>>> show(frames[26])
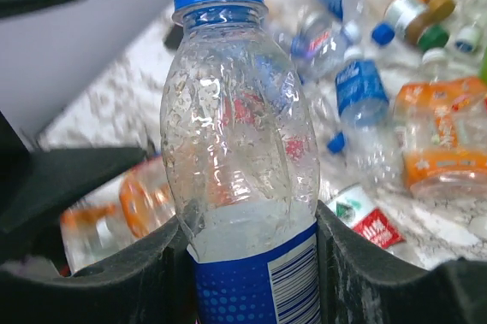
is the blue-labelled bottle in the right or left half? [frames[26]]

Right

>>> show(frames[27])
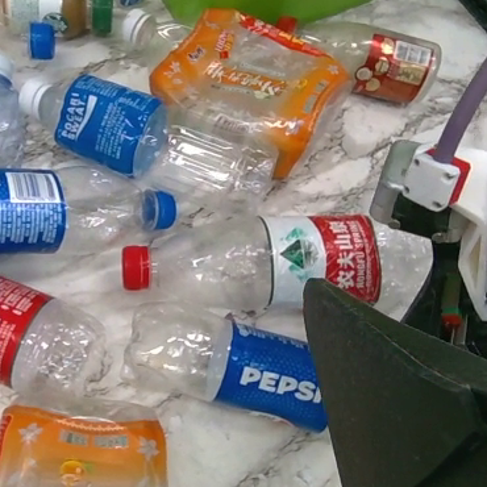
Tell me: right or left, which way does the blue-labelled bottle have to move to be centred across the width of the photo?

Right

